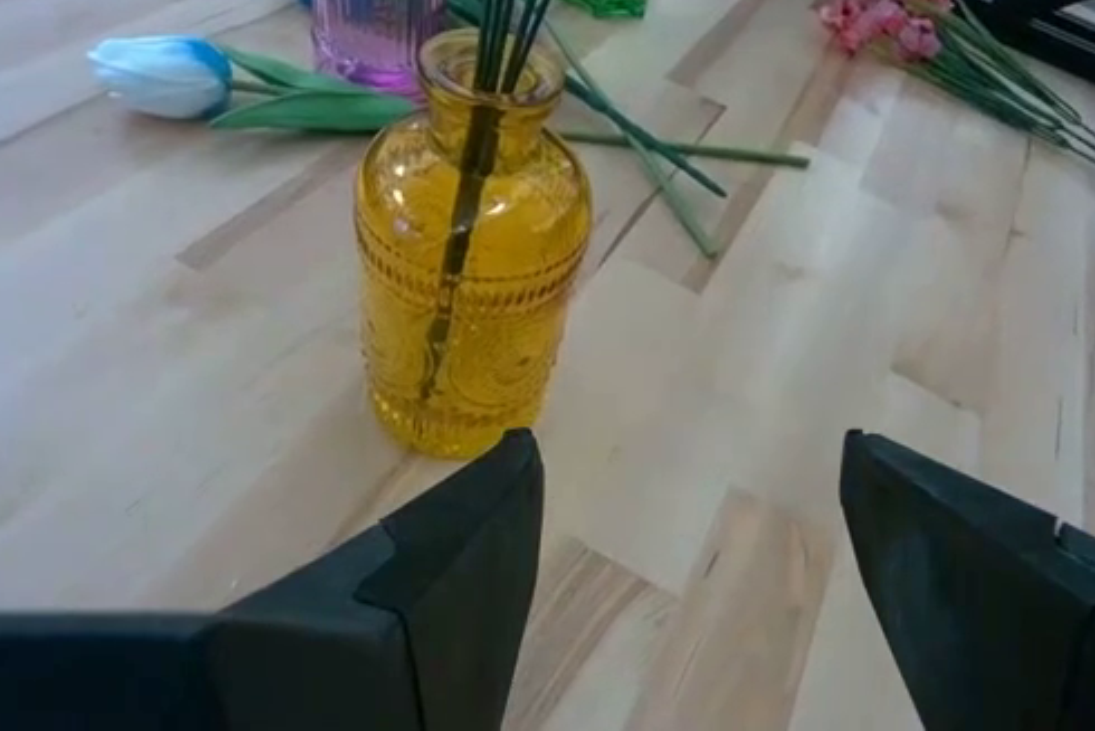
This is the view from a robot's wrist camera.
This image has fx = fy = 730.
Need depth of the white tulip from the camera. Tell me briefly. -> About 293 millimeters.
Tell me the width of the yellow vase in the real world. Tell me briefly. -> 58 millimeters or so.
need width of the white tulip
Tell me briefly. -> Around 31 millimeters, I'd say.
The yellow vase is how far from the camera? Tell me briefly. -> The yellow vase sits about 183 millimeters away.
